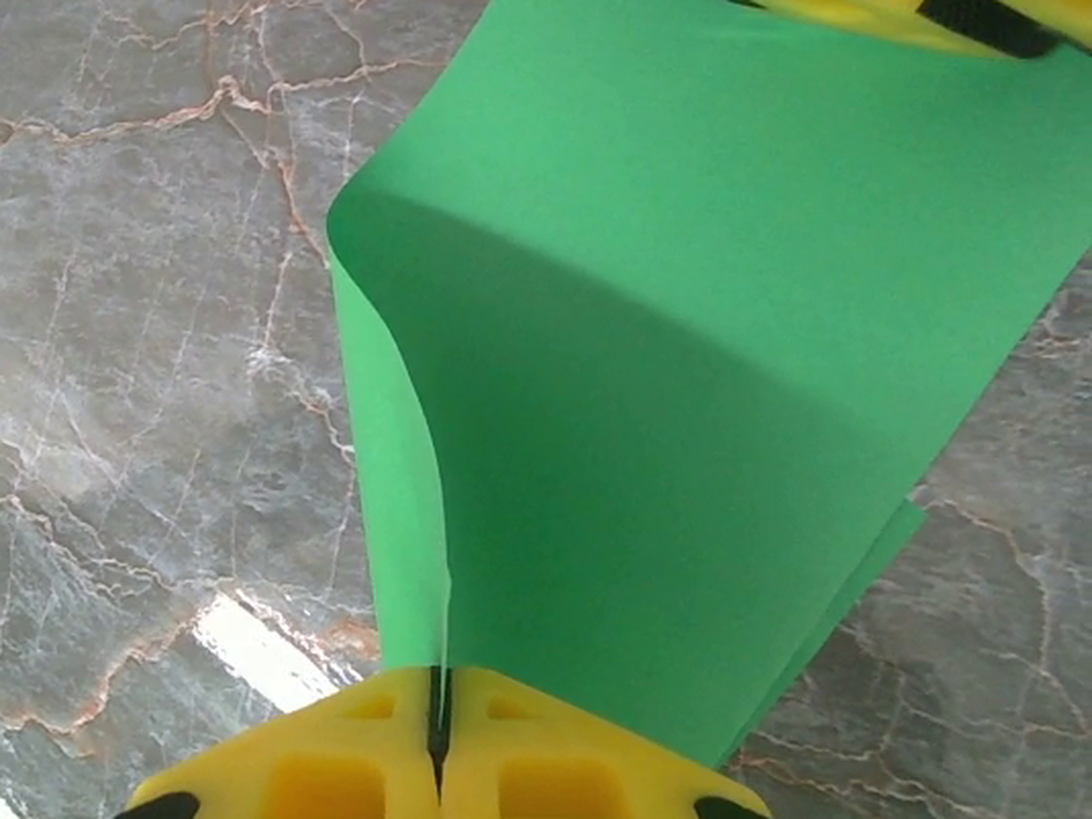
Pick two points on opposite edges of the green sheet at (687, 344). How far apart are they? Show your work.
True size: about 10.0 cm
Opposite edges: (329, 233), (955, 427)
Apparent size = sqrt((955 - 329)^2 + (427 - 233)^2) = 655 px
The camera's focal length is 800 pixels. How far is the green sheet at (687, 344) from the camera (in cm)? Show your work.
Distance from the camera = focal length * true size / apparent size = 800 * 10.0 / 655 = 12.2 cm
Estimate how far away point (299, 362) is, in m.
0.139
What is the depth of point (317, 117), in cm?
14.4
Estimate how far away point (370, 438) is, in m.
0.132
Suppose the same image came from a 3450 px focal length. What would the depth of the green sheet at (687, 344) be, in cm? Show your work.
Distance from the camera = focal length * true size / apparent size = 3450 * 10.0 / 655 = 52.7 cm
